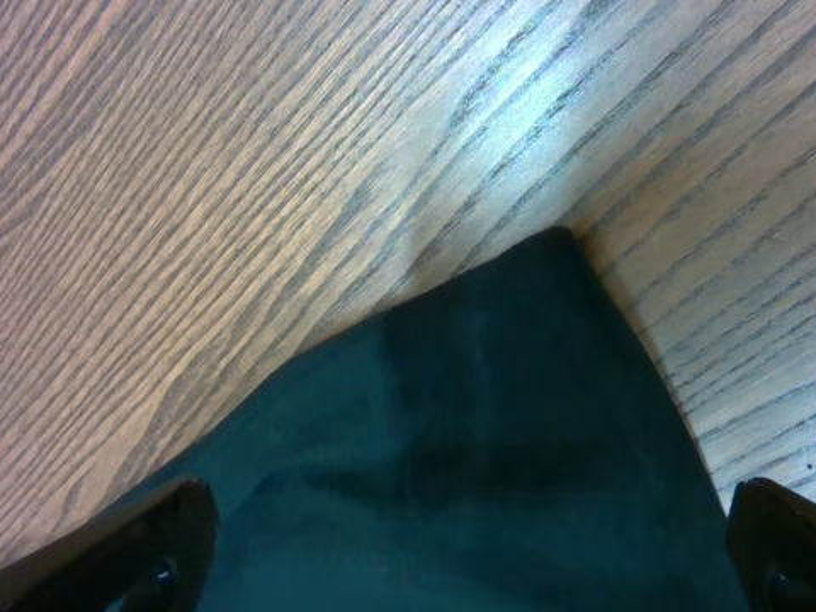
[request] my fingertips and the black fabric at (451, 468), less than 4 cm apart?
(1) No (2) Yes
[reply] (1)
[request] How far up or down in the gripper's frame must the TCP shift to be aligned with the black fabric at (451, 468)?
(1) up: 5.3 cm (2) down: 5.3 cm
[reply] (2)
